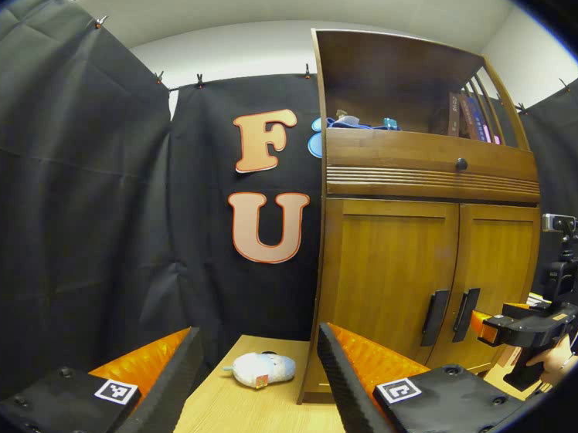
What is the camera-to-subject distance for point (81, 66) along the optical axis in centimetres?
48.5

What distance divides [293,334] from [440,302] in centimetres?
90.2

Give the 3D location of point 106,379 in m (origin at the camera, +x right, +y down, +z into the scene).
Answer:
(-0.074, 0.080, 0.060)

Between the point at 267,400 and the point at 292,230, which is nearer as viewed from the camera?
the point at 267,400

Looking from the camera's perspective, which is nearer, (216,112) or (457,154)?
(457,154)

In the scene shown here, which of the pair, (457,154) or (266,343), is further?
(266,343)

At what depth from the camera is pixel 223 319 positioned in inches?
44.46

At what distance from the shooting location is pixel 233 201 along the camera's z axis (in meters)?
1.15

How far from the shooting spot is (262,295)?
1.13 m

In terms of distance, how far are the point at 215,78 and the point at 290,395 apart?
177.6cm

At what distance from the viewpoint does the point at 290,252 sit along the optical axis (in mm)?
1130

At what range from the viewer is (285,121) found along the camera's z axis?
1.16 metres

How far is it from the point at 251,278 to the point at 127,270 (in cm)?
56.8

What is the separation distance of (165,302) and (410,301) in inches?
39.15

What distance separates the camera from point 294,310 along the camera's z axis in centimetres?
112.1

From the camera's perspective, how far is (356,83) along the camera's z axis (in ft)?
2.77

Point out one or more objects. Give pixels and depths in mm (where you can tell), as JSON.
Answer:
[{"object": "small white plush toy", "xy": [259, 370], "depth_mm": 636}, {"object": "cabinet", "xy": [424, 244], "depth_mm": 426}, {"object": "door handles", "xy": [467, 316]}]

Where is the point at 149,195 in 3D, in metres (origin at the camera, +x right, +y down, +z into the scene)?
(-0.621, -0.108, 0.977)
